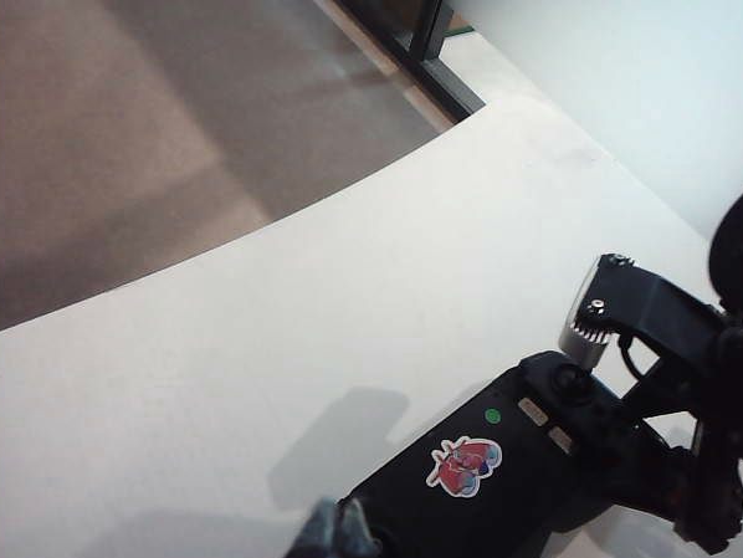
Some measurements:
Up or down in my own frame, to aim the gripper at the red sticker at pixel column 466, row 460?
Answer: Down
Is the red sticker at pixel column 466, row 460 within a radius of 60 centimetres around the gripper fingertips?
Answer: Yes
